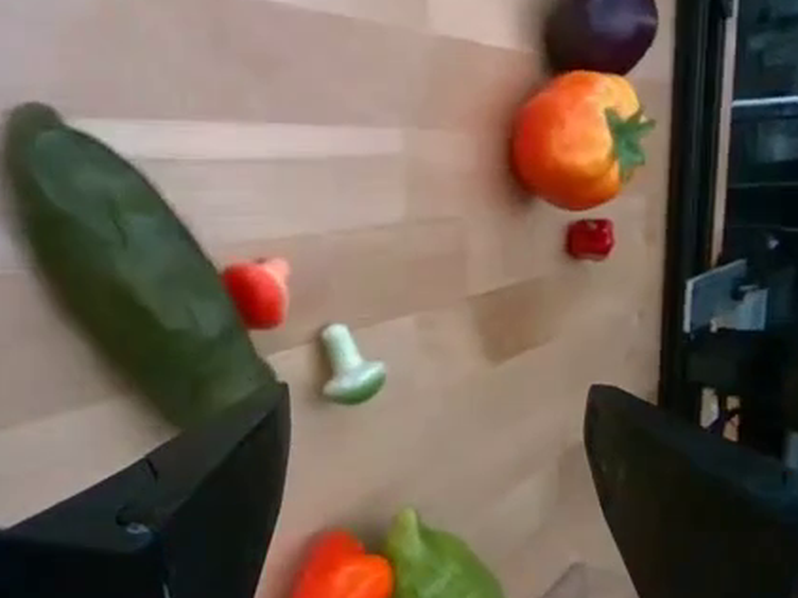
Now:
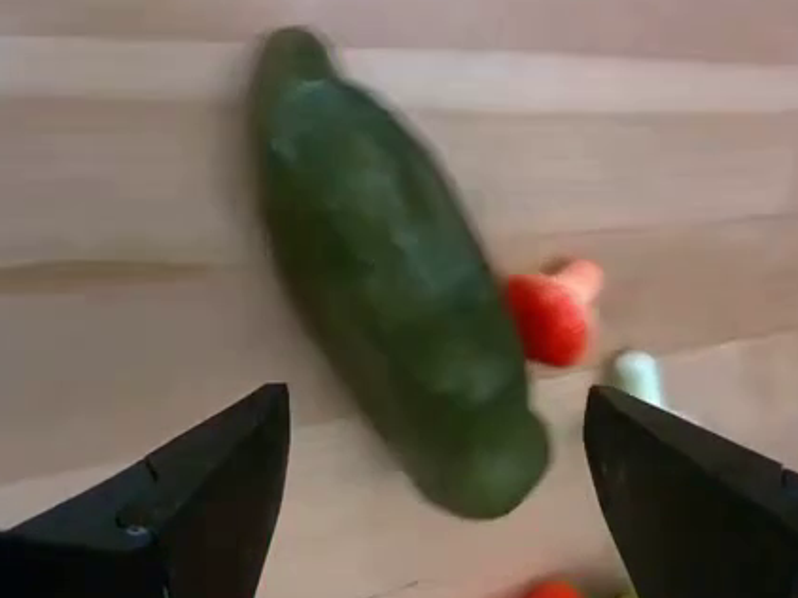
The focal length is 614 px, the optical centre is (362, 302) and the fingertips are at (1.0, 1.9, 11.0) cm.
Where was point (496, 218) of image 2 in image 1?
[206, 232]
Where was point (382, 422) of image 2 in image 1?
[149, 386]
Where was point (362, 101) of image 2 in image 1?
[90, 142]
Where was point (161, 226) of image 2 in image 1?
out of view
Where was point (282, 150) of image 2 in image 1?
[37, 178]
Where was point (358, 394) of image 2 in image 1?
[127, 367]
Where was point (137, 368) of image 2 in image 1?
out of view
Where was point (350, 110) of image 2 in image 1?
[82, 149]
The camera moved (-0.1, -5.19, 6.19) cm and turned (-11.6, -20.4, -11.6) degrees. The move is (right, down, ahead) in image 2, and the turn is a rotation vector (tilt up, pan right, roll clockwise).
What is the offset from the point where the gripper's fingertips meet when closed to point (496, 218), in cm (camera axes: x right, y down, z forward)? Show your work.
In image 1: (206, 232)
Lens distortion: small
With the camera's turn undone = (206, 232) rotated by (11.6, 20.4, 11.6) degrees = (456, 95)
Disparity in y = 95 - 218 = -123 px
Pixels from centre = 95 - 302 = -207 px
Depth = (focal length · move down - pixels from centre · move ahead) / disparity = (614 · (-5.19) - (-207) · 6.19) / (-123) = (-3186.66 - (-1281.33)) / (-123) = -1905.33 / (-123) = 15.5 cm
Right of the camera = (x - centre x) · depth / focal length = (496 - 362) · 15.5 / 614 = 3.4 cm
Down from the camera = (y - centre y) · depth / focal length = (218 - 302) · 15.5 / 614 = -2.1 cm
Offset = (right, down, depth) - fingertips = (3.4, -2.1, 15.5) - (1.0, 1.9, 11.0) = (2.4, -4.0, 4.5) cm
Would closing now pinch that exact spot? no
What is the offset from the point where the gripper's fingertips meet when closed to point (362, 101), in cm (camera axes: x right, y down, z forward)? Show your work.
In image 1: (90, 142)
Lens distortion: small
With the camera's turn undone = (90, 142) rotated by (11.6, 20.4, 11.6) degrees = (361, -12)
Disparity in y = -12 - 101 = -113 px
Pixels from centre = -12 - 302 = -314 px
Depth = (focal length · move down - pixels from centre · move ahead) / disparity = (614 · (-5.19) - (-314) · 6.19) / (-113) = (-3186.66 - (-1943.66)) / (-113) = -1243 / (-113) = 11.0 cm
Right of the camera = (x - centre x) · depth / focal length = (362 - 362) · 11.0 / 614 = 0.0 cm
Down from the camera = (y - centre y) · depth / focal length = (101 - 302) · 11.0 / 614 = -3.6 cm
Offset = (right, down, depth) - fingertips = (0.0, -3.6, 11.0) - (1.0, 1.9, 11.0) = (-1.0, -5.5, 0.0) cm
Would closing now pinch that exact spot? no
